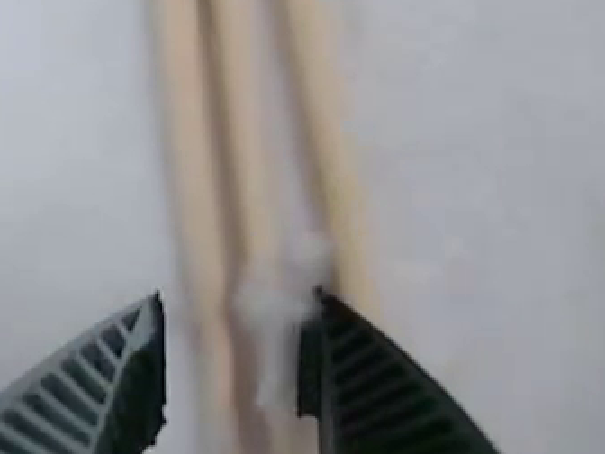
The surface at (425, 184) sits 12.3 cm from the camera.
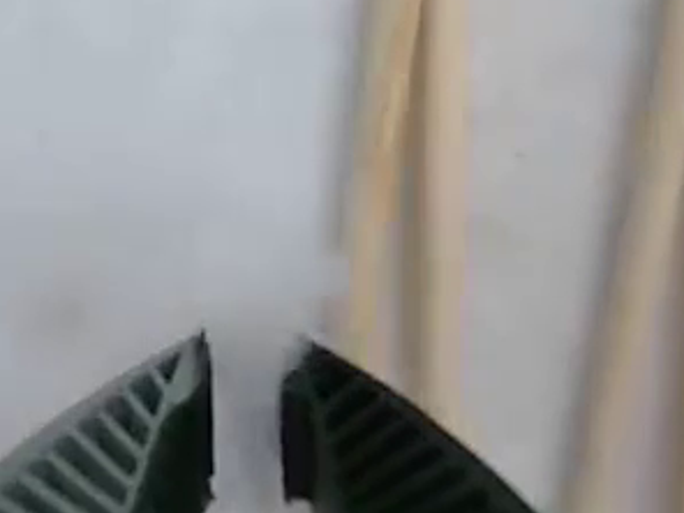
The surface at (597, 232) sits 13.5 cm from the camera.
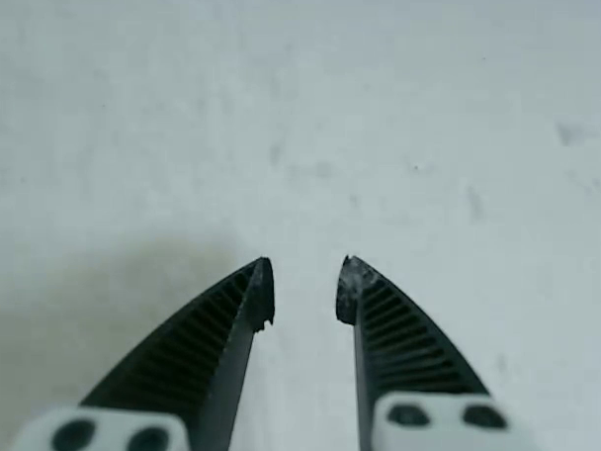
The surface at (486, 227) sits 21.4 cm from the camera.
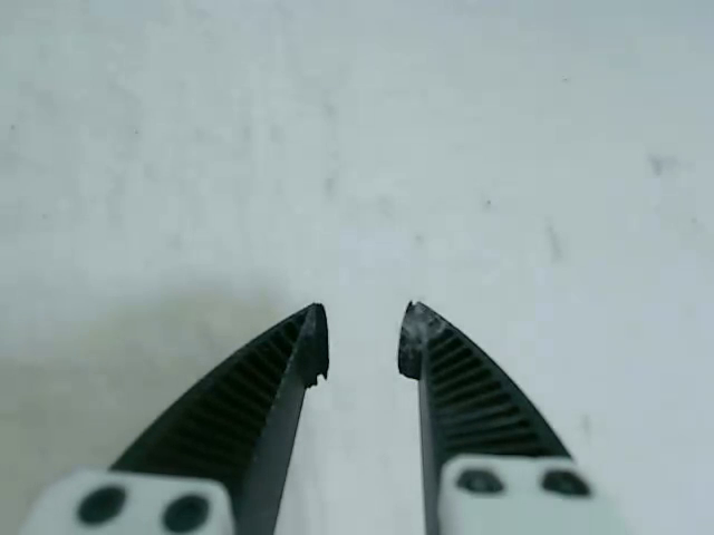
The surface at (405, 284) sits 18.9 cm from the camera.
